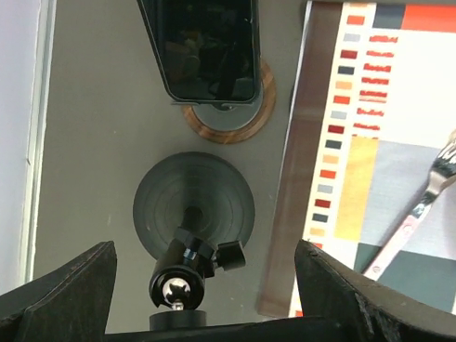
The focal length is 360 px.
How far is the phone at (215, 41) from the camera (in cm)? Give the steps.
Actual span ~ 7.4 cm
Endpoints: (151, 43), (258, 40)
Span in the image = sqrt((258 - 151)**2 + (43 - 40)**2) = 107 px
Depth = focal length * actual span / span in the image = 360 * 7.4 / 107 = 24.9 cm
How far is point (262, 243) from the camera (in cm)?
36.4
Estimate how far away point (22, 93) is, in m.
0.418
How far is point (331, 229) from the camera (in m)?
0.347
